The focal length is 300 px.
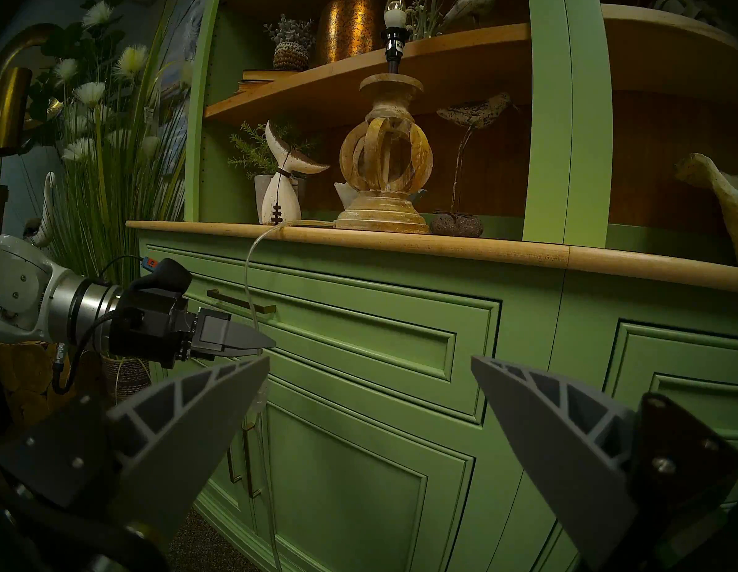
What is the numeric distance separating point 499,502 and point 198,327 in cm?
37.1

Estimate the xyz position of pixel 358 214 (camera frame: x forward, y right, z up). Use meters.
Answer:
(0.409, -0.015, 0.098)

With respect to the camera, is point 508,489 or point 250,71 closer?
point 508,489

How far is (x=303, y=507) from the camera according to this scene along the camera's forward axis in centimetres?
49.8

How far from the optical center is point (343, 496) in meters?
0.437

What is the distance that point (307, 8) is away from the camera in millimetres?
776

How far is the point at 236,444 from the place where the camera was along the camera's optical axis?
0.558 metres

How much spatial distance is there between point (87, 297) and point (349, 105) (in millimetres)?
652

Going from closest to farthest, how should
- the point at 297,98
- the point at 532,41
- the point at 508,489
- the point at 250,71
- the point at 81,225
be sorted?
the point at 508,489
the point at 532,41
the point at 297,98
the point at 250,71
the point at 81,225

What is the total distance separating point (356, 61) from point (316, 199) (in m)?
0.453

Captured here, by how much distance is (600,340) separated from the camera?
0.791 feet

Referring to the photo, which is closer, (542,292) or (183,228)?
(542,292)

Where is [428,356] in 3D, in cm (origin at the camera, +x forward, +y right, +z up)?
(33.6, 6.7, -7.9)

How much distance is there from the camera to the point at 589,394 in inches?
2.69

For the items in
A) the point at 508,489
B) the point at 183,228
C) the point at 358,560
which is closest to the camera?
the point at 508,489

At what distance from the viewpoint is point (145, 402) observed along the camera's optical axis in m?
0.066

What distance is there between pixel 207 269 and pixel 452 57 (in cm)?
56.9

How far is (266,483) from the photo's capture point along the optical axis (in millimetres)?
531

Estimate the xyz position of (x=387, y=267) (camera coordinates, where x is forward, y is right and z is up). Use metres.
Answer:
(0.344, 0.021, 0.021)

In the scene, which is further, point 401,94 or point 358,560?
point 358,560

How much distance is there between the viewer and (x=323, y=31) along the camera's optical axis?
24.37 inches

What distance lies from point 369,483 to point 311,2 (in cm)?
118.5

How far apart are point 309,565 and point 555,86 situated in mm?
909
